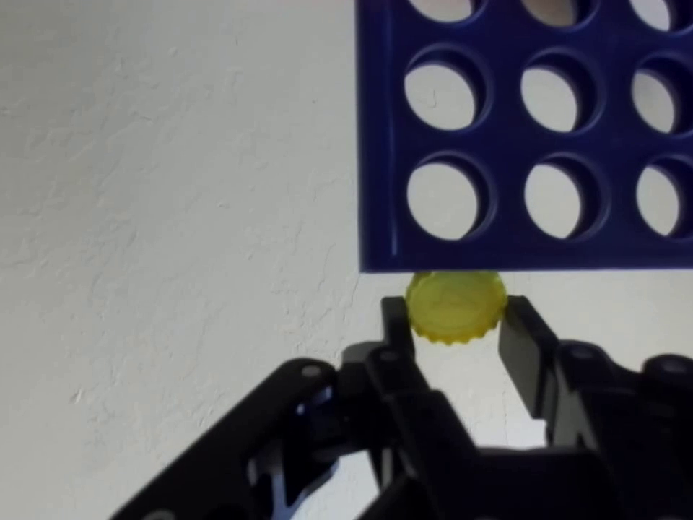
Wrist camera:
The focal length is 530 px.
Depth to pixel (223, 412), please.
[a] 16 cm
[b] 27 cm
b

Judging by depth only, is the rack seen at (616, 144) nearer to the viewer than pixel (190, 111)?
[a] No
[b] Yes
b

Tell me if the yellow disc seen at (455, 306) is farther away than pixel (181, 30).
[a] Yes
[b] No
b

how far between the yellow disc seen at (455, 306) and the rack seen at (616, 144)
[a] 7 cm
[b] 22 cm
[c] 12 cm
a

